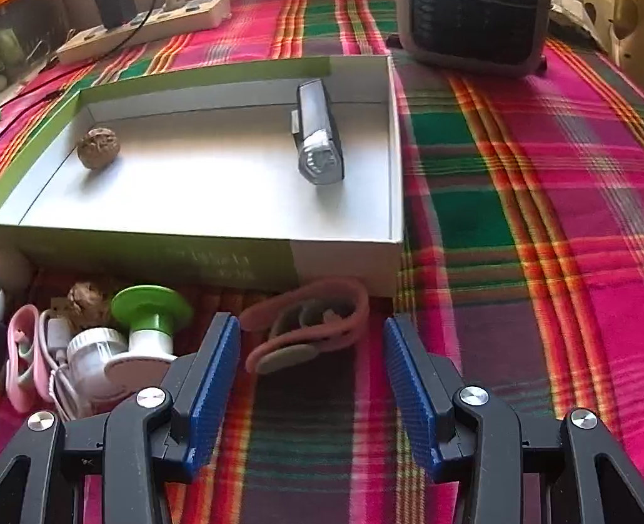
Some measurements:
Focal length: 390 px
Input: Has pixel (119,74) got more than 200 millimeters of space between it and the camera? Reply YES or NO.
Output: YES
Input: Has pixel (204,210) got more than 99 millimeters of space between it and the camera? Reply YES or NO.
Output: YES
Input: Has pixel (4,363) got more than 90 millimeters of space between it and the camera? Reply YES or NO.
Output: YES
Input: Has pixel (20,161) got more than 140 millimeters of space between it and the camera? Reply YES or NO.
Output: YES
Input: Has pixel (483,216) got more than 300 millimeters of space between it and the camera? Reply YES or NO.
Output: NO
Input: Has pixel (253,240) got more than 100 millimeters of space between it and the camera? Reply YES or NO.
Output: YES
